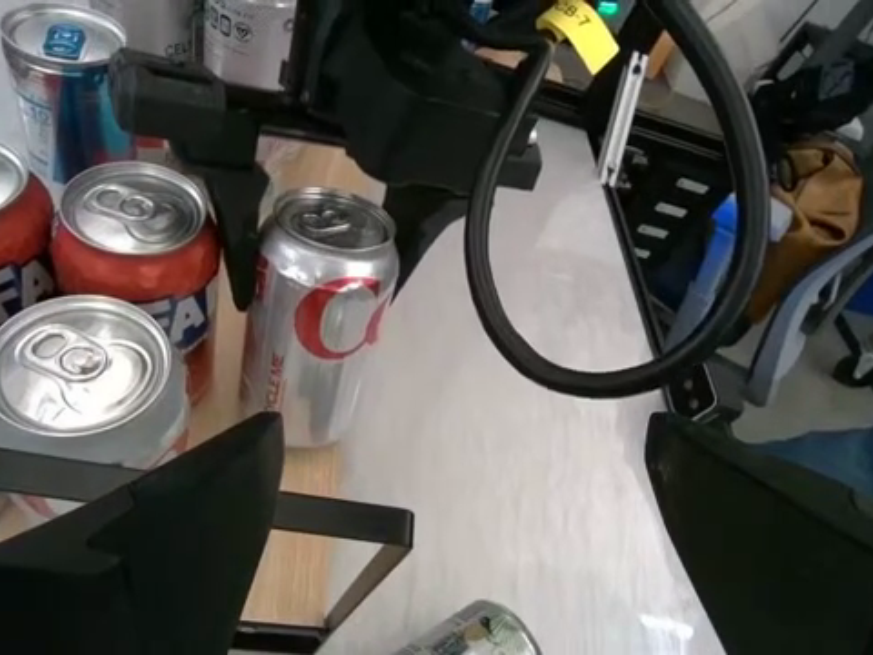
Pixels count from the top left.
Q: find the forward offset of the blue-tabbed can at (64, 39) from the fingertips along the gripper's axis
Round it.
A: Around 20 centimetres forward.
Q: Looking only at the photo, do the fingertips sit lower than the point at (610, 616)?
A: Nope.
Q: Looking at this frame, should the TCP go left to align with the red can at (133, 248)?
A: Yep
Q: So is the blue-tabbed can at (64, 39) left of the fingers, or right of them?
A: Going by the photo, left.
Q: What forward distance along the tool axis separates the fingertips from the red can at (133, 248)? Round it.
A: Roughly 12 centimetres.
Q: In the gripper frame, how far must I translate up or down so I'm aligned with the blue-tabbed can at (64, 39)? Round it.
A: Around 9 centimetres up, I think.
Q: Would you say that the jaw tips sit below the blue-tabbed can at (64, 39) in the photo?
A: Yep.
